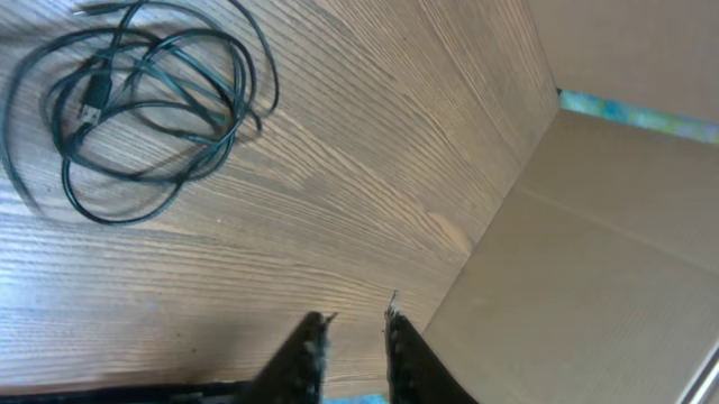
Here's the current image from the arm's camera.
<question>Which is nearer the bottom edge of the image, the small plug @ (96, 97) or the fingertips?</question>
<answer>the fingertips</answer>
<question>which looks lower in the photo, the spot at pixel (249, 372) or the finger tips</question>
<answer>the spot at pixel (249, 372)</answer>
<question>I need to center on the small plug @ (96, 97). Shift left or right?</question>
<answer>left</answer>
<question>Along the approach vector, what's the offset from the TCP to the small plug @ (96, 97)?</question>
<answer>around 228 mm</answer>
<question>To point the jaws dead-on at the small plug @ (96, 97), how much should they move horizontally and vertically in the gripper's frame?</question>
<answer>left 213 mm and up 20 mm</answer>
